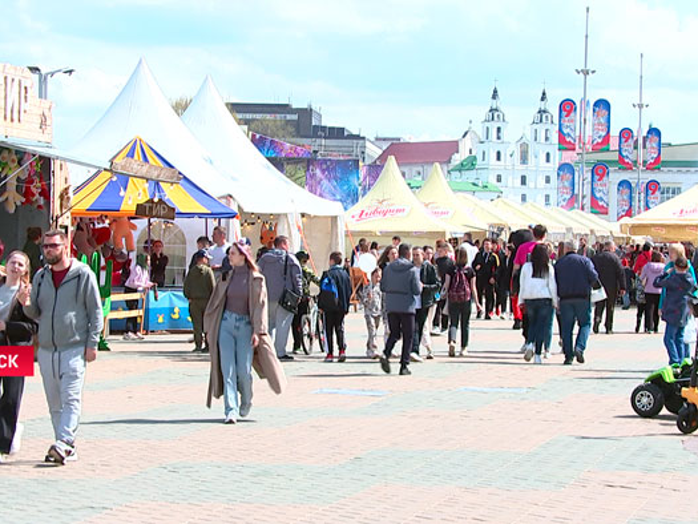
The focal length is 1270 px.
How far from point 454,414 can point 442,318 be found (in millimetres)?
11352

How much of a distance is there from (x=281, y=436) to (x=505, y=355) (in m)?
8.60

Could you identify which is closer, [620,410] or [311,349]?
[620,410]

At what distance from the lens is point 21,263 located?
9.29 meters

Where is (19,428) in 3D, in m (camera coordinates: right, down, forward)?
(-2.37, 1.20, 9.18)

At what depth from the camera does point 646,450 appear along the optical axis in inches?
384

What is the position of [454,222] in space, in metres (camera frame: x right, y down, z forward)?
(3.34, -1.25, 40.25)

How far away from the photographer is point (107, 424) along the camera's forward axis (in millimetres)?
10841

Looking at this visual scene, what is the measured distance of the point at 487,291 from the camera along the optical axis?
2770 centimetres

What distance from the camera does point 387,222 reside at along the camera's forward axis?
3517 centimetres

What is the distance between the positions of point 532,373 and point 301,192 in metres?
14.1

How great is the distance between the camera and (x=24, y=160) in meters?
16.4

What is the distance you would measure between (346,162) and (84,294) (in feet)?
121

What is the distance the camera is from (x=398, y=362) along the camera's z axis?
17.4m

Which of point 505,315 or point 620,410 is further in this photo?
point 505,315

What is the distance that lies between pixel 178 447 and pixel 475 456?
225 cm

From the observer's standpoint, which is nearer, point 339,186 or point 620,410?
point 620,410

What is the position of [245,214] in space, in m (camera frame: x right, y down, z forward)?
(-2.32, -1.05, 28.42)

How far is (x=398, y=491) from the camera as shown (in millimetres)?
7901

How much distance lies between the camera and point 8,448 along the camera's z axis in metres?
8.93

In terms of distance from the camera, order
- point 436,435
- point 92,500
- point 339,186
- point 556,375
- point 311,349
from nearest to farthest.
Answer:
point 92,500 → point 436,435 → point 556,375 → point 311,349 → point 339,186

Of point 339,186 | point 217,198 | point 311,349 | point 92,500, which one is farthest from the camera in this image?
point 339,186

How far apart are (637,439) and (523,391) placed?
11.5ft
